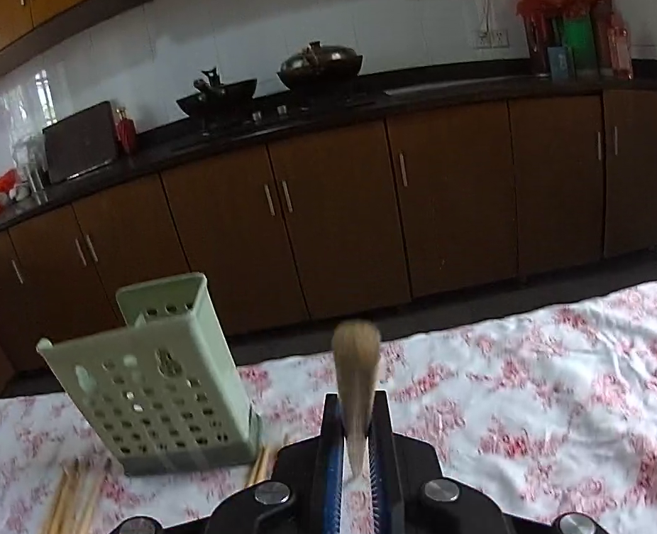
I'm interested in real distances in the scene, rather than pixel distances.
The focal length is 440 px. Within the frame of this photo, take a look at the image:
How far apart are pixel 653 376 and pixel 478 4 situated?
6.129ft

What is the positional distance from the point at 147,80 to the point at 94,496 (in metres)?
1.889

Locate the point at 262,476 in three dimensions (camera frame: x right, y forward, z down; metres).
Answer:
(-0.050, 0.295, 0.153)

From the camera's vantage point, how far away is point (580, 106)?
4.117ft

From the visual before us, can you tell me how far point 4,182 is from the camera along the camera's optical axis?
5.947 ft

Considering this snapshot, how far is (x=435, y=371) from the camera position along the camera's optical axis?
37.3 centimetres

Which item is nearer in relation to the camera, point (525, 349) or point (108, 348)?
point (108, 348)

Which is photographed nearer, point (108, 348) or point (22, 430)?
point (108, 348)

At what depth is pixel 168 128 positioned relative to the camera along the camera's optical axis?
181.1cm

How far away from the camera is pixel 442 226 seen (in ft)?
4.767

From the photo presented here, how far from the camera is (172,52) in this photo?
1700 millimetres

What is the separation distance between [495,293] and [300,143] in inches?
35.67

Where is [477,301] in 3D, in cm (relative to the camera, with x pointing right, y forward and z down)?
(55.4, 157.0, 12.5)

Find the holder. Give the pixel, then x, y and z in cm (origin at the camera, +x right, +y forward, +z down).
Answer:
(166, 397), at (-11.5, 28.4, 8.9)

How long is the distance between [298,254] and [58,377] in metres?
1.234

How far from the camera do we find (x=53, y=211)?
1397 millimetres

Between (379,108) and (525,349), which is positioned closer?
(525,349)

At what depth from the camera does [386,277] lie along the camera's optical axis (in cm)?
153.6
